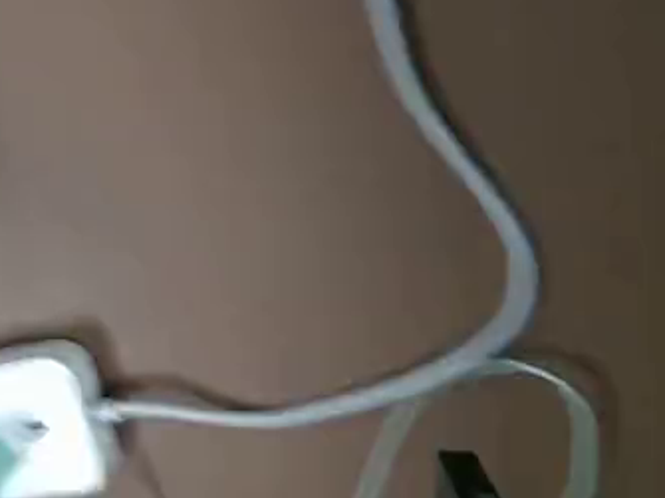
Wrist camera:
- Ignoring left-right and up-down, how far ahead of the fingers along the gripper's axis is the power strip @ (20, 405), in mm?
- 280 millimetres along the approach axis.
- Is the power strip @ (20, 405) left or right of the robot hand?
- Pretty sure it's left.
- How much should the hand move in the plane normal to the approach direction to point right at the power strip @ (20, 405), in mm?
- The gripper should go 131 millimetres left and 103 millimetres down.
